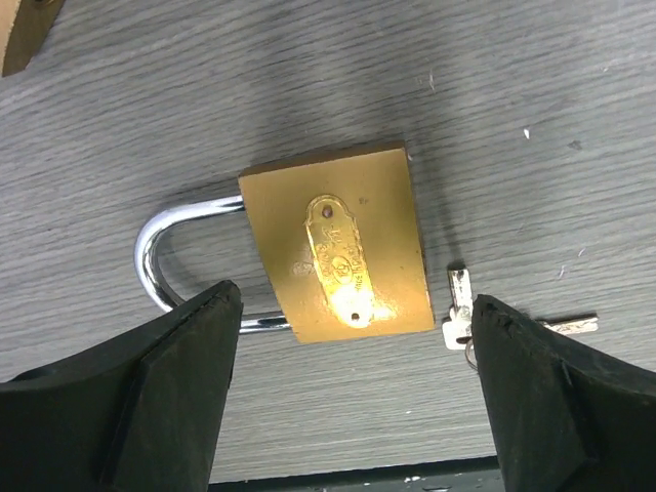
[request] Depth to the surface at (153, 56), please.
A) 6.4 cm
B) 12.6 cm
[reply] B
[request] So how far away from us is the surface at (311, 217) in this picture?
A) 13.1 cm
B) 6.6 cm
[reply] A
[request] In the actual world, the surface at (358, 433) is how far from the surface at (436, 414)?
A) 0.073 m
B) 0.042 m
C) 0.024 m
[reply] B
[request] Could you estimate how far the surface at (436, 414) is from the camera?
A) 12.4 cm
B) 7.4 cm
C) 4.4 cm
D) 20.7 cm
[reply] D
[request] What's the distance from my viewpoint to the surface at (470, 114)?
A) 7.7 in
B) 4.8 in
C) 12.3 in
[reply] B
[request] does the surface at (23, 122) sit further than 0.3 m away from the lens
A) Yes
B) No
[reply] B
